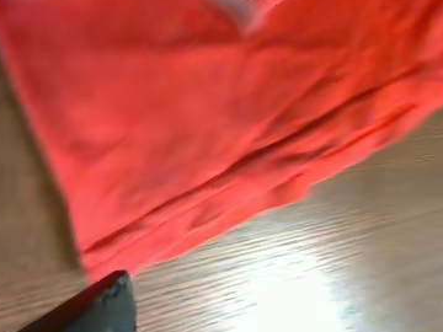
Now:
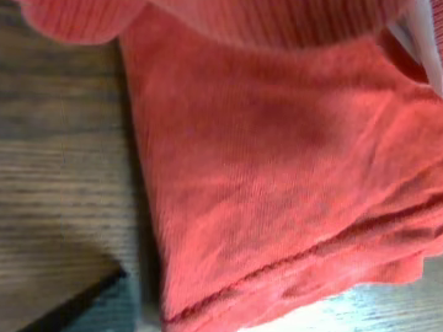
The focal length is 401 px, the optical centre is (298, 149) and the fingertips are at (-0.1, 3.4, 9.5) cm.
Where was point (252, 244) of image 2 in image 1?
[147, 184]
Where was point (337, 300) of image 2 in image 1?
[246, 230]
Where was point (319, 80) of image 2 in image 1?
[170, 42]
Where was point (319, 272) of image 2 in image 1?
[217, 203]
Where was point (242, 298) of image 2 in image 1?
[150, 230]
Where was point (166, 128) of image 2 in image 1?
[46, 94]
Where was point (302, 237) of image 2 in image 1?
[193, 176]
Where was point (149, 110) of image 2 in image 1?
[27, 79]
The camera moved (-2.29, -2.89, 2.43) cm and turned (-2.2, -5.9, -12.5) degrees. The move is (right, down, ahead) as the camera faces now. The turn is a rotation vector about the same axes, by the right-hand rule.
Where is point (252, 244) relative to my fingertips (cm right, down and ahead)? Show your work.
In image 1: (147, 184)
Lens distortion: small
Without the rotation = (147, 184) rotated by (2.2, 5.9, 12.5) degrees = (190, 140)
Shift in y = 140 - 244 = -104 px
Pixels from centre = 140 - 149 = -9 px
Depth = (focal length * move down - pixels from centre * move ahead) / shift = (401 * (-2.89) - (-9) * 2.43) / (-104) = (-1158.89 - (-21.87)) / (-104) = -1137.02 / (-104) = 10.9 cm
Right of the camera = (x - centre x) * depth / focal length = (252 - 298) * 10.9 / 401 = -1.3 cm
Down from the camera = (y - centre y) * depth / focal length = (244 - 149) * 10.9 / 401 = 2.6 cm
Offset = (right, down, depth) - fingertips = (-1.3, 2.6, 10.9) - (-0.1, 3.4, 9.5) = (-1.2, -0.8, 1.4) cm
Between the fingers? no
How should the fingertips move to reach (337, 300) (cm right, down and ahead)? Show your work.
In image 1: (246, 230)
Lens distortion: small
Without the rotation = (246, 230) rotated by (2.2, 5.9, 12.5) degrees = (273, 205)
Shift in y = 205 - 300 = -95 px
Pixels from centre = 205 - 149 = 56 px
Depth = (focal length * move down - pixels from centre * move ahead) / shift = (401 * (-2.89) - 56 * 2.43) / (-95) = (-1158.89 - 136.08) / (-95) = -1294.97 / (-95) = 13.6 cm
Right of the camera = (x - centre x) * depth / focal length = (337 - 298) * 13.6 / 401 = 1.3 cm
Down from the camera = (y - centre y) * depth / focal length = (300 - 149) * 13.6 / 401 = 5.1 cm
Offset = (right, down, depth) - fingertips = (1.3, 5.1, 13.6) - (-0.1, 3.4, 9.5) = (1.4, 1.7, 4.1) cm
Between the fingers? no
